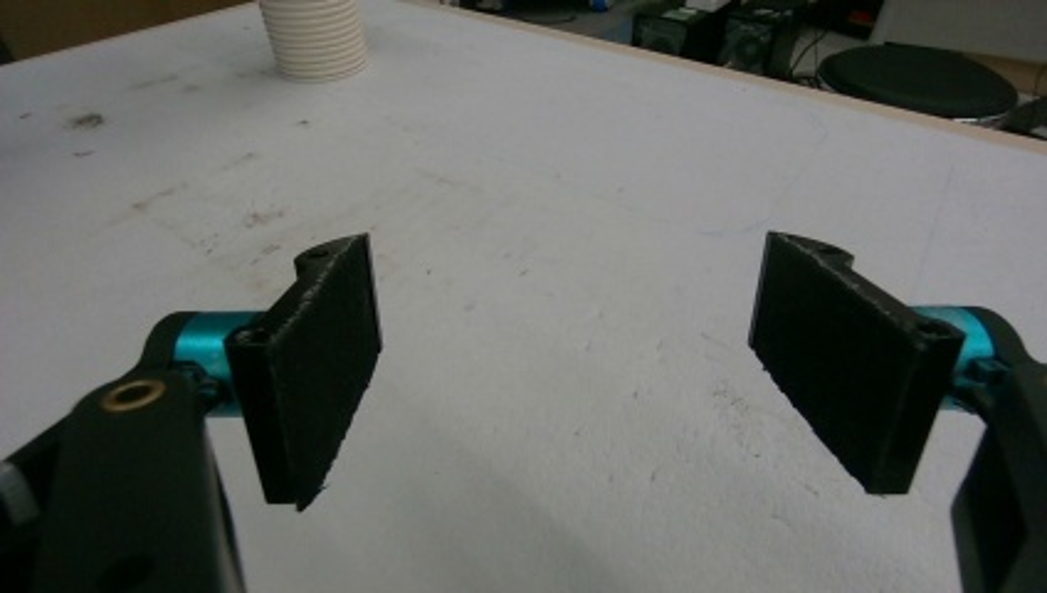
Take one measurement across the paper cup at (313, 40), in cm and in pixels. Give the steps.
Actual size ~ 7.0 cm
Opposite edges: (270, 40), (364, 40)
Size in pixels = 364 - 270 = 94 px
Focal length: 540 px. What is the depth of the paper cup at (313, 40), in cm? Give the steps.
Depth = focal length * actual size / size in pixels = 540 * 7.0 / 94 = 40.2 cm
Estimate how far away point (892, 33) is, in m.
1.477
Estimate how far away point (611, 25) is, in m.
2.476
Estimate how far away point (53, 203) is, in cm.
29.9
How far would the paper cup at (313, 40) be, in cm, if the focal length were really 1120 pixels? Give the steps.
Depth = focal length * actual size / size in pixels = 1120 * 7.0 / 94 = 83.4 cm
